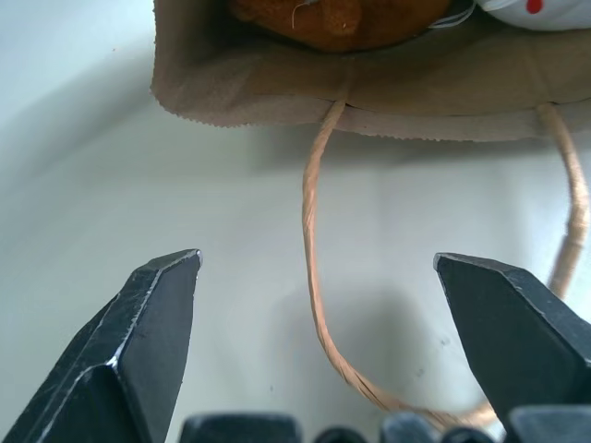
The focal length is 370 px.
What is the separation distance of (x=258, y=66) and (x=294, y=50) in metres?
0.024

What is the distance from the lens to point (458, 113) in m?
0.128

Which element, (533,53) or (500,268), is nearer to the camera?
(500,268)

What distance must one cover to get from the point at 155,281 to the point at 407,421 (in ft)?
0.171

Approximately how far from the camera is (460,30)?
153 mm

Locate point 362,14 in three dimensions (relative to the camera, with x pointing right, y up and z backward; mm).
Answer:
(30, 87, -152)

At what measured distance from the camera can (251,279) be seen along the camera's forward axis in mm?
122

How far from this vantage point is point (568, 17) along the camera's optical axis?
0.399 ft

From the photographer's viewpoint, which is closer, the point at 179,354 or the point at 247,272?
the point at 179,354

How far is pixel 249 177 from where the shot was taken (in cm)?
15.0

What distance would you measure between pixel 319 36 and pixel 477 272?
12.0cm

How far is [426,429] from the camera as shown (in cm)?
5.5

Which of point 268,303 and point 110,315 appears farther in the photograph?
point 268,303

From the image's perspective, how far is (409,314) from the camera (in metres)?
0.113

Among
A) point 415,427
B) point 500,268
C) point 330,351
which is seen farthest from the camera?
point 330,351

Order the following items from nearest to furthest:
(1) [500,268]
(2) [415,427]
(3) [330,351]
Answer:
(2) [415,427]
(1) [500,268]
(3) [330,351]

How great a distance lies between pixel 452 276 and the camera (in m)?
0.094

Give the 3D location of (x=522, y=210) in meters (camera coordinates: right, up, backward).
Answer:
(0.076, 0.004, -0.119)

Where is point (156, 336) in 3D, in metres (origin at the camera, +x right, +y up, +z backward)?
(-0.026, -0.022, -0.070)

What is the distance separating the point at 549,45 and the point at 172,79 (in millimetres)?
136

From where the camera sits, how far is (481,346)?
0.081 meters

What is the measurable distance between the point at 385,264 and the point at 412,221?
19mm

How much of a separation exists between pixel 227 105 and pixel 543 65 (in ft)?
0.369
